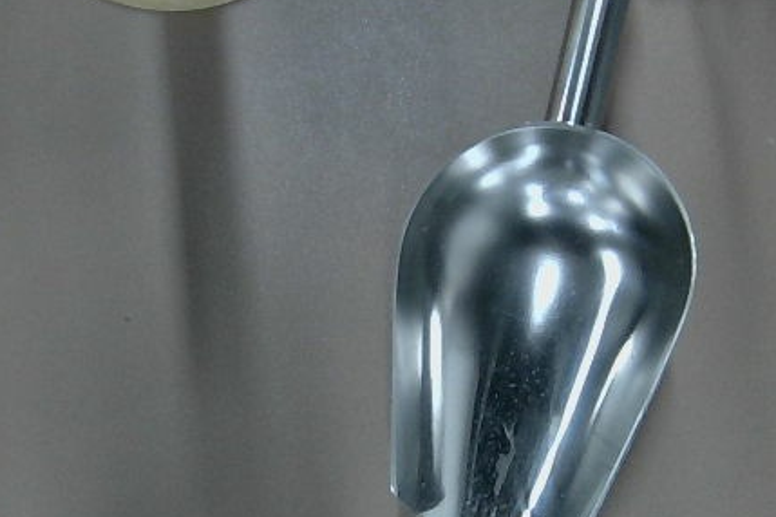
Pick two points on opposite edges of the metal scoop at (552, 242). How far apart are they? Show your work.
Actual size ≈ 9.4 cm
Opposite edges: (412, 218), (693, 267)
Size in pixels = √((693 − 412)² + (267 − 218)²) = 285 px
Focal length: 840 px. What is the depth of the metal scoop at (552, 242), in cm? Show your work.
Depth = focal length × actual size / size in pixels = 840 × 9.4 / 285 = 27.7 cm
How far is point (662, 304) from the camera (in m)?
0.280
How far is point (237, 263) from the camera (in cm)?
32.4
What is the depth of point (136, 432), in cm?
32.4
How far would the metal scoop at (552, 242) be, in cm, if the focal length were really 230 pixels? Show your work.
Depth = focal length × actual size / size in pixels = 230 × 9.4 / 285 = 7.6 cm
